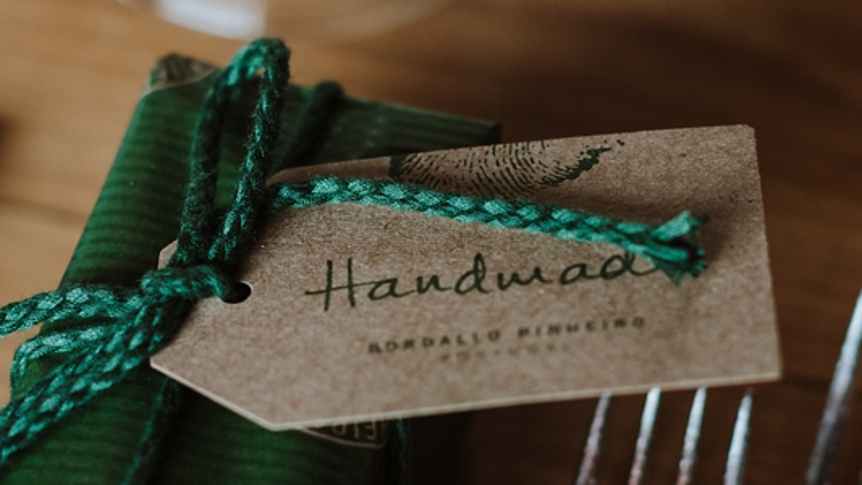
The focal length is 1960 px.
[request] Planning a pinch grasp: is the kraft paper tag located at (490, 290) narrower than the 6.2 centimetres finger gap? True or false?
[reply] true
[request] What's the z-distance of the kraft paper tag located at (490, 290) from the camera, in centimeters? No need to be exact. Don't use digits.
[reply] twenty centimetres
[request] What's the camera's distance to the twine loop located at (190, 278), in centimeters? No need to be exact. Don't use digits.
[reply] twenty centimetres
